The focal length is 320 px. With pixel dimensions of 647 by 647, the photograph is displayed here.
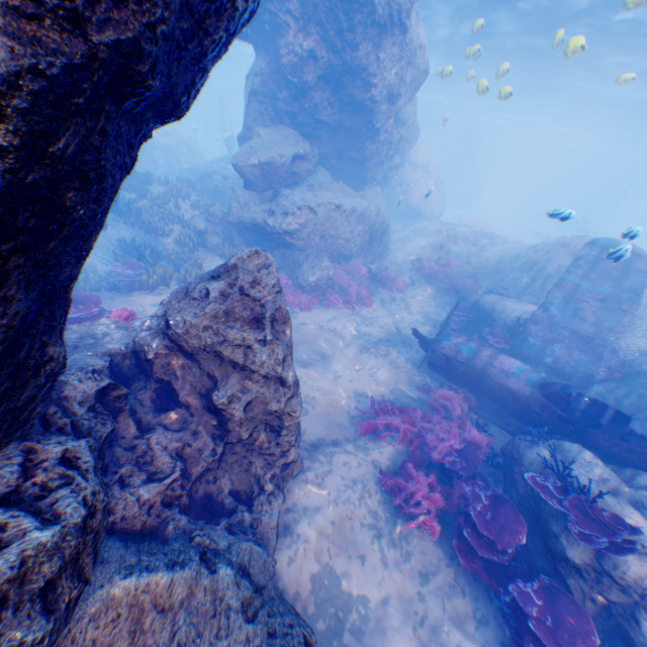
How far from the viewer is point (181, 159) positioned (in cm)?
2700

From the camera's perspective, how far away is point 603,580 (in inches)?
203

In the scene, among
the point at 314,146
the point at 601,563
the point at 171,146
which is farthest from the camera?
the point at 171,146

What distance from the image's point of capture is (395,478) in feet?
22.2

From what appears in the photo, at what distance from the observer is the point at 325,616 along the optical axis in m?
4.93

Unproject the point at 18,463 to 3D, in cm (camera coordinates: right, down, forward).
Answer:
(-230, 106, 244)

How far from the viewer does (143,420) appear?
4.69 metres

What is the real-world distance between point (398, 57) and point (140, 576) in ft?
50.1

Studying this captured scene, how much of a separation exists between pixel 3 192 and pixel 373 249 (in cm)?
1544

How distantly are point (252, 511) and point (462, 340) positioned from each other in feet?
24.2

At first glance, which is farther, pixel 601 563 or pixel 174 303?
pixel 601 563

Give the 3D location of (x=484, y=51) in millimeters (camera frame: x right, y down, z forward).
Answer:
(11573, -19555, 23219)

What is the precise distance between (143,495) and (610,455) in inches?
360

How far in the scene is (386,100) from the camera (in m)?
12.2

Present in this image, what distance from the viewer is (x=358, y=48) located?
36.8 ft

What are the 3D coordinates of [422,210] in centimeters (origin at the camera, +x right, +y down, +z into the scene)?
(703, -804, 2308)

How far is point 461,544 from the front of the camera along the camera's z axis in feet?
19.7

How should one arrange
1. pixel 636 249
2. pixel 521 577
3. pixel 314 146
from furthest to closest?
pixel 314 146 > pixel 636 249 > pixel 521 577

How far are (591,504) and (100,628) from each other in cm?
699

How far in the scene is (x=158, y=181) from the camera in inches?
754

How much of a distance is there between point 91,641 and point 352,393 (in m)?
7.08

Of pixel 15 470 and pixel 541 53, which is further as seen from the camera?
pixel 541 53

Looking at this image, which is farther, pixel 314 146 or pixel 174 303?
pixel 314 146
